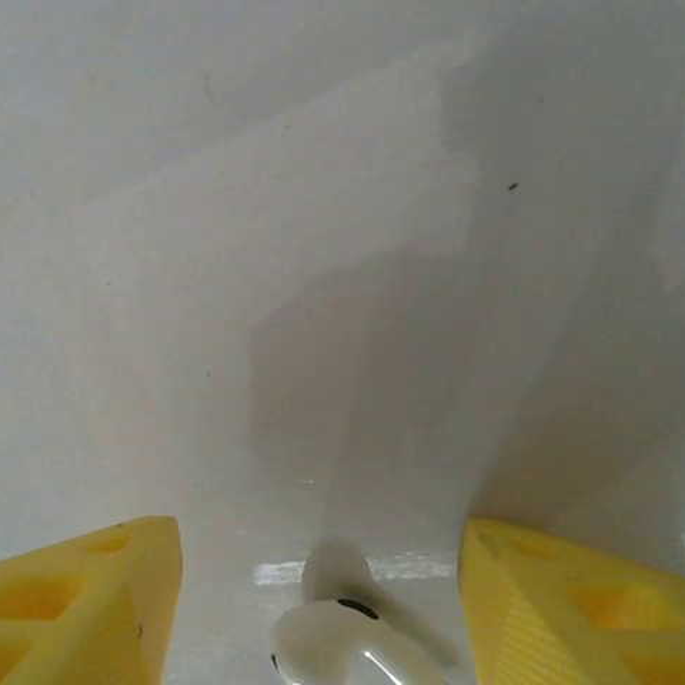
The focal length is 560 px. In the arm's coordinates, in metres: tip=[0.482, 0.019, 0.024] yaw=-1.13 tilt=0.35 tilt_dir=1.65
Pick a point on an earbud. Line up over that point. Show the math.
Earbud: pixel (317, 638)
Where the gripper would land: (332, 519)
Gap right in the image ≈ 0.001 m
Gap up in the image ≈ -0.016 m
Image right, in the arm's axes = (cos(yaw), sin(yaw)) = (cos(-1.13), sin(-1.13)) = (0.427, -0.904)
Image up, in the arm's axes = (-sin(yaw), cos(yaw)) = (0.904, 0.427)
Move = gap right × image right + gap up × image up = 0.001 × (0.427, -0.904) + (-0.016) × (0.904, 0.427) = (-0.014, -0.008) m
New position = tip + move = (0.482, 0.019) + (-0.014, -0.008) = (0.468, 0.011) m
Distance to move = √((-0.014)² + (-0.008)²) = 0.016 m
Lined up already (within 0.02 m)? 0.016 < 0.02, so yes
